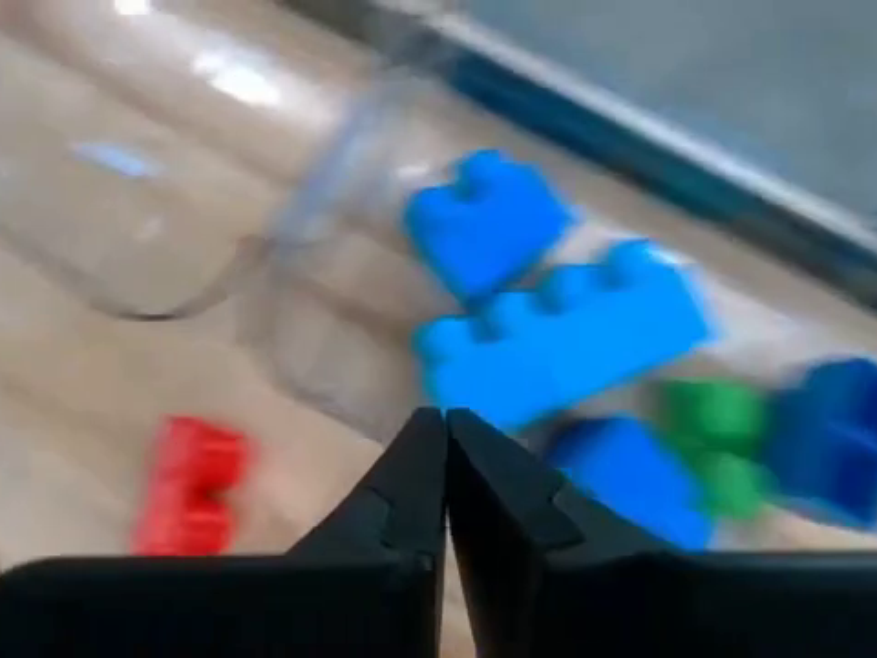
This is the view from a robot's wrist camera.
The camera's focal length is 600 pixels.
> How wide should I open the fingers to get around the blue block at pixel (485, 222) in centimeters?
6.7
